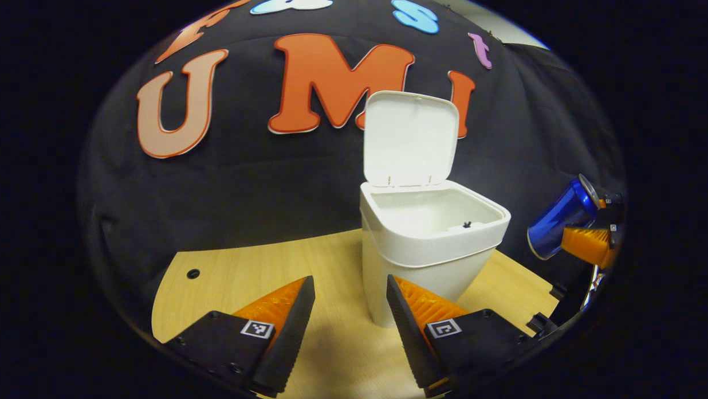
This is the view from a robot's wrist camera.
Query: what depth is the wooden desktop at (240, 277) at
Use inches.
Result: 15.8
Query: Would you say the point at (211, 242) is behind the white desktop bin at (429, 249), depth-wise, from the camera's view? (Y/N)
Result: Y
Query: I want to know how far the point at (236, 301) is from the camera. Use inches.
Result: 12.6
